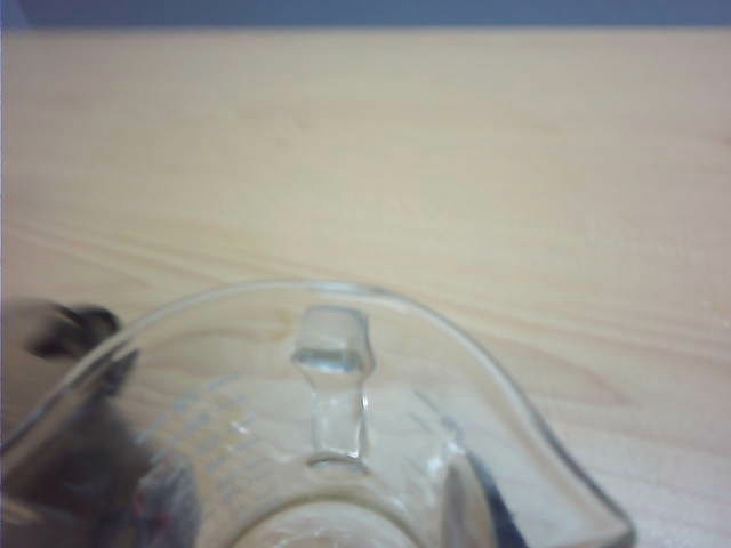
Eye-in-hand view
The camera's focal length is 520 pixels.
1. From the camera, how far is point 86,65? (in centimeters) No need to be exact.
48
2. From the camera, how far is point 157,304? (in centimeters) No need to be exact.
22
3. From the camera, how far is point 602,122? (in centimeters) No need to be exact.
31
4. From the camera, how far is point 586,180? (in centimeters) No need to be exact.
26
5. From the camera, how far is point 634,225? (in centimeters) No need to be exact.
23
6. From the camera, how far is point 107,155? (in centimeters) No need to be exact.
33
